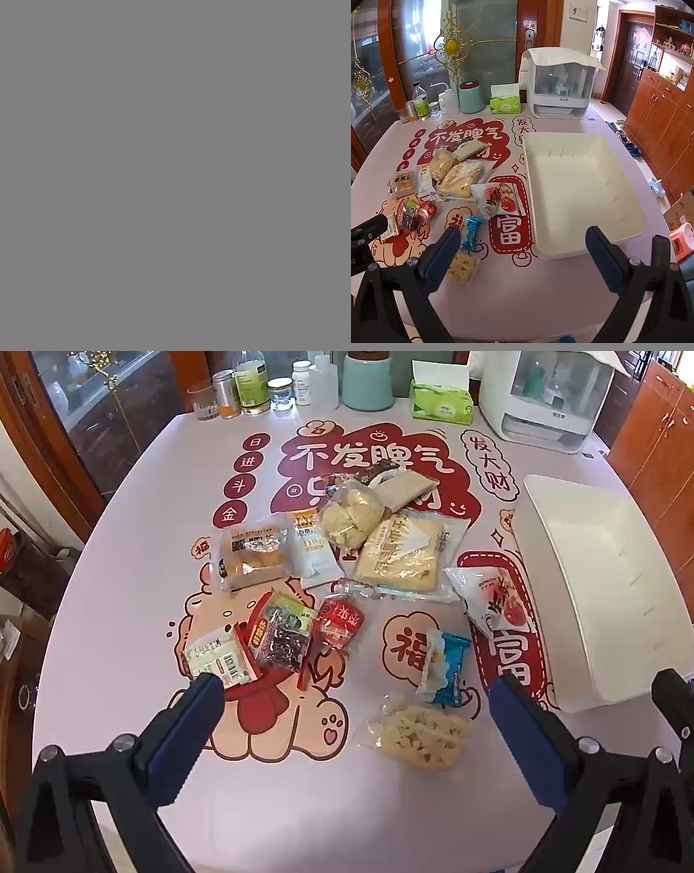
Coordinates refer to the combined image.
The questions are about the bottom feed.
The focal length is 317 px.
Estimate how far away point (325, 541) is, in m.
0.39
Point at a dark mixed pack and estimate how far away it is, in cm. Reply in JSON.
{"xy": [281, 635], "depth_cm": 31.3}
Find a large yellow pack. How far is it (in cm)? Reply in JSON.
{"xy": [402, 552], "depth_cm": 36.5}
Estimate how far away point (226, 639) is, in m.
0.33
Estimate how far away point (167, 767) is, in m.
0.06
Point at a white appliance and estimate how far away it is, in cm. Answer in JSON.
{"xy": [546, 378], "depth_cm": 42.8}
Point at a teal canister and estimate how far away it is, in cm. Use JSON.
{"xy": [368, 378], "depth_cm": 53.8}
